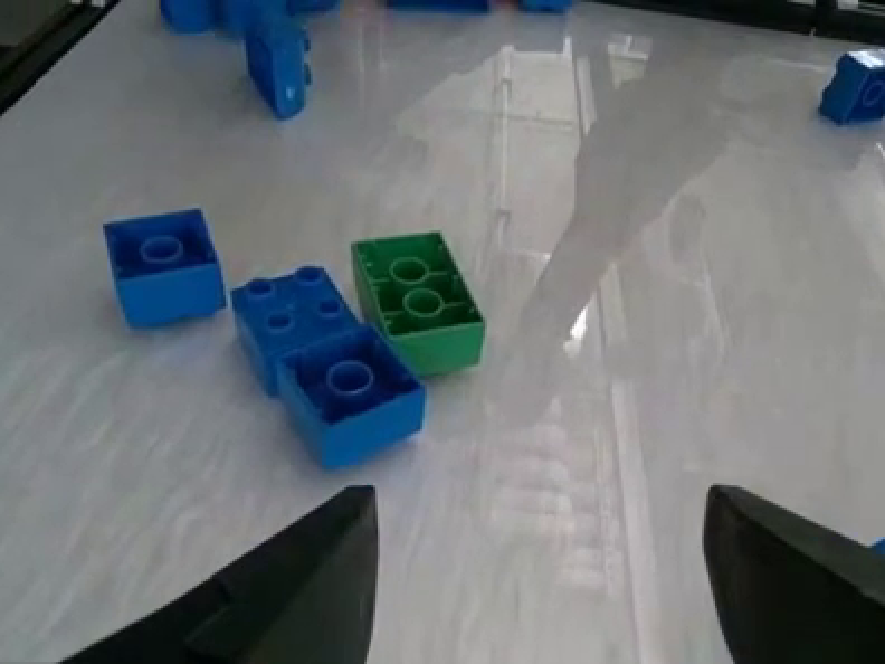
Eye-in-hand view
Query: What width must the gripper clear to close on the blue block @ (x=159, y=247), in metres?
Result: About 0.032 m.
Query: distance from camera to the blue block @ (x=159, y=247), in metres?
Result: I'd estimate 0.238 m.
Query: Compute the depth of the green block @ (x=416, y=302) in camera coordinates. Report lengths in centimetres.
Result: 23.2 cm or so.
